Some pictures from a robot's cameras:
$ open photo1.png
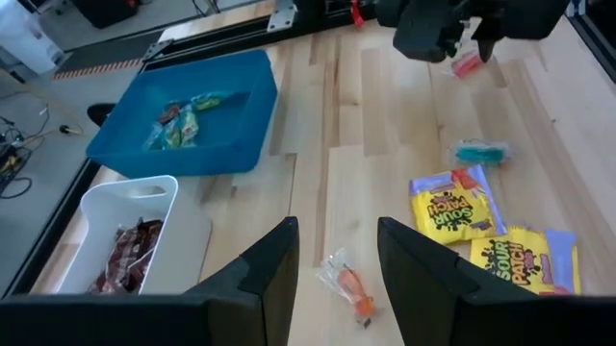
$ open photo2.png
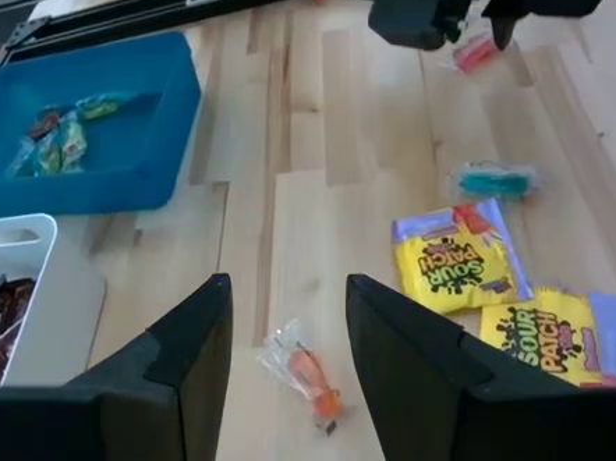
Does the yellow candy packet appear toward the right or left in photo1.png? right
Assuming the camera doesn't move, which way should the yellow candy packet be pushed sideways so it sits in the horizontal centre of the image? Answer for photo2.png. left
